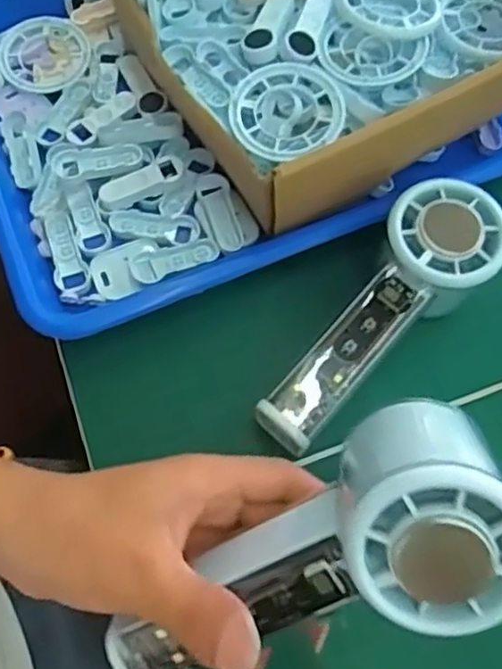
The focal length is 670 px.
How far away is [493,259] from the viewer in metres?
0.32

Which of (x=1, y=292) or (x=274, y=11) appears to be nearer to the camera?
(x=274, y=11)

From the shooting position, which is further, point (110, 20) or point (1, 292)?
point (1, 292)

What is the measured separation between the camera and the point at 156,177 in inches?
14.61

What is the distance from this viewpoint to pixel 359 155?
0.32 metres

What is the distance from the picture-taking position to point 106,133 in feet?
1.25

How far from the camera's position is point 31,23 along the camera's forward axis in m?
0.41

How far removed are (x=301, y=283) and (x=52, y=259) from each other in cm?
14.3

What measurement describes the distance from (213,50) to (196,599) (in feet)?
0.86

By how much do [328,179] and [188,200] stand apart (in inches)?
3.56

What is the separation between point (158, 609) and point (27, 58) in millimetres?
340

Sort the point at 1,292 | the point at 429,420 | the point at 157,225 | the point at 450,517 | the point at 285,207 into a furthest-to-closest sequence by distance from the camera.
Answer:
the point at 1,292
the point at 157,225
the point at 285,207
the point at 429,420
the point at 450,517

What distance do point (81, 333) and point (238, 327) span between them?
10.1cm

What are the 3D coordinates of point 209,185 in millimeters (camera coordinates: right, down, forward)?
(-24, -88, 382)

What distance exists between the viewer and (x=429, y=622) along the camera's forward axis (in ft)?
0.75

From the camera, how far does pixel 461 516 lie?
0.21m

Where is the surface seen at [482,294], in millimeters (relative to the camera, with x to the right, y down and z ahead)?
(138, -25, 405)

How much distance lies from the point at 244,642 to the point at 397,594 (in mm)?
51

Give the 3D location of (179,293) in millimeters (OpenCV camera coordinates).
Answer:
(-37, -21, 342)

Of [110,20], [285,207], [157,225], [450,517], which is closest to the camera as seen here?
[450,517]

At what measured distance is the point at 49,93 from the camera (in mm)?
398

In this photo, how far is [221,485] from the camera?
26.6 centimetres

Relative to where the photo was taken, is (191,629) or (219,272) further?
(219,272)
